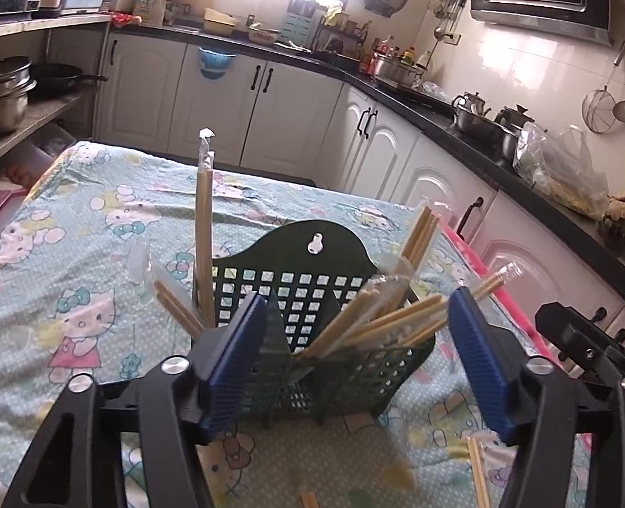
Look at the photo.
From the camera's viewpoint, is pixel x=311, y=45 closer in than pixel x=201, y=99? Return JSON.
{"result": false}
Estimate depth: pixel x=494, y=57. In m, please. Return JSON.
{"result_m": 1.31}
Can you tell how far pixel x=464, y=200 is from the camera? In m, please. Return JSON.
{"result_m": 0.78}
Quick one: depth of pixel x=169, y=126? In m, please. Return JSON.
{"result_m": 1.55}
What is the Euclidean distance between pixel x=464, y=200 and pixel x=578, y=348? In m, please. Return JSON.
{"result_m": 0.72}
